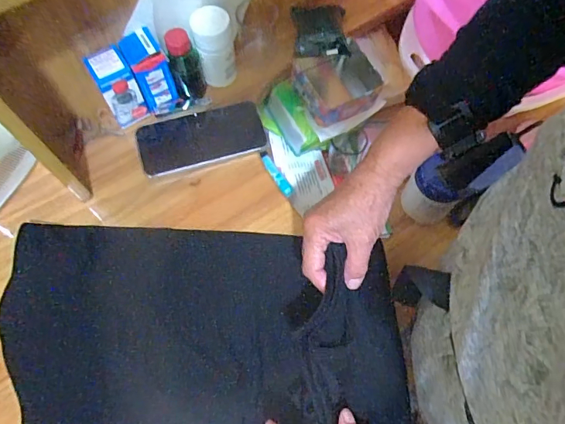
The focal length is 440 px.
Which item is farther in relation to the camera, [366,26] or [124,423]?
[366,26]

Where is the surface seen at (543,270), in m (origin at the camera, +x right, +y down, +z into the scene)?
(0.143, 0.032, 0.239)

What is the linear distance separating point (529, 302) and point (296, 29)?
532mm

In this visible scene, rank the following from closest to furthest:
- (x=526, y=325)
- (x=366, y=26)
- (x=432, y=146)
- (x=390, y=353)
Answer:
(x=526, y=325) → (x=432, y=146) → (x=390, y=353) → (x=366, y=26)

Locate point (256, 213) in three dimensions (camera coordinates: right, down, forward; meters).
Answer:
(-0.031, 0.002, 0.528)

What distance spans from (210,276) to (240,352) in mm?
93

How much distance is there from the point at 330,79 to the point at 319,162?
5.23 inches

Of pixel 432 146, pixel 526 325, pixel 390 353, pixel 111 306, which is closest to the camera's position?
pixel 526 325

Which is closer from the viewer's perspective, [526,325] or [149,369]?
[526,325]

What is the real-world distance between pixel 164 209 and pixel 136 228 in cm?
4.0

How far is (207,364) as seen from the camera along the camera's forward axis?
1.575 ft

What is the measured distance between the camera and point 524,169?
0.271 m

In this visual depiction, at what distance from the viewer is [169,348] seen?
489 mm

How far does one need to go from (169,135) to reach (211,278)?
204 mm

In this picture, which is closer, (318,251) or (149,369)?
(318,251)

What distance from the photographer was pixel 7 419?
0.680 m

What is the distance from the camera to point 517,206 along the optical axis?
0.873ft

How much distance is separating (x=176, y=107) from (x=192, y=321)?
281mm

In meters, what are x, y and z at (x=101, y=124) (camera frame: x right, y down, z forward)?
(-0.240, -0.116, 0.575)

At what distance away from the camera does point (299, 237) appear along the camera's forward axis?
525 millimetres

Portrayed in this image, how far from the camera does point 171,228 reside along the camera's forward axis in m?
0.525

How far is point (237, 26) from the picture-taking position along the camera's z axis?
0.579m

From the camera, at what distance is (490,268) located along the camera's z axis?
10.76 inches
